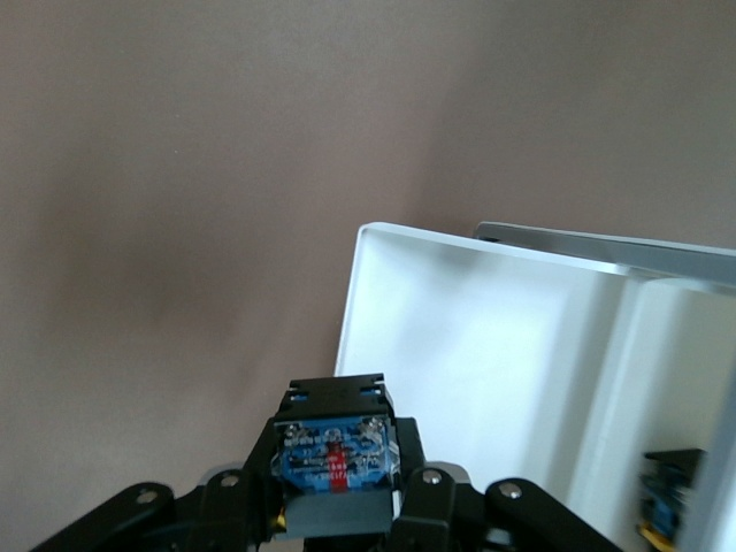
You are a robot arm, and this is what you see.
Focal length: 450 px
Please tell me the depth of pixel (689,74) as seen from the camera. about 0.410 m
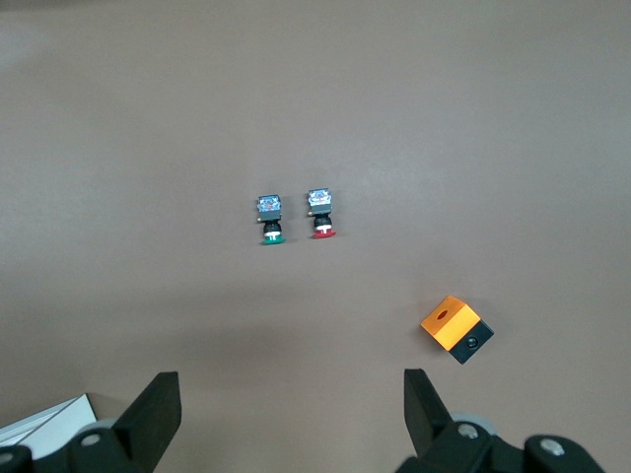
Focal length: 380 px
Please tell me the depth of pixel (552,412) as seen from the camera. about 0.662 m
